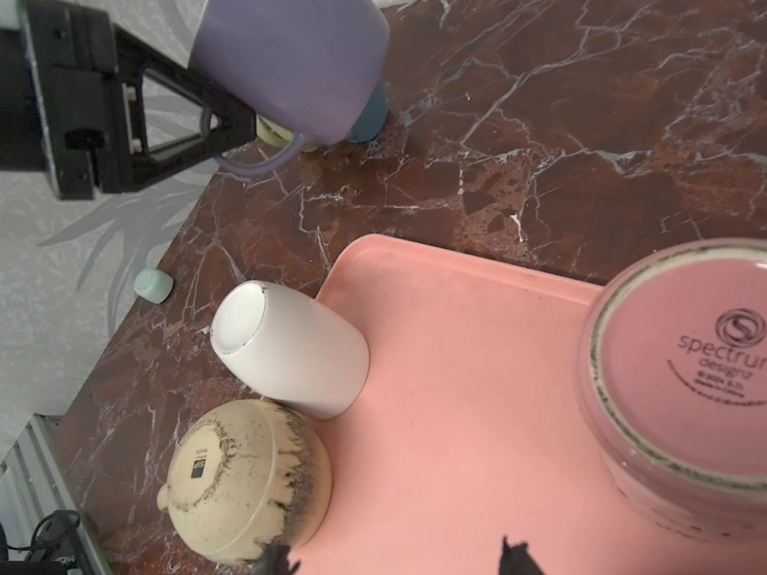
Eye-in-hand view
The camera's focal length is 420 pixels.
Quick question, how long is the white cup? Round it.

0.12 m.

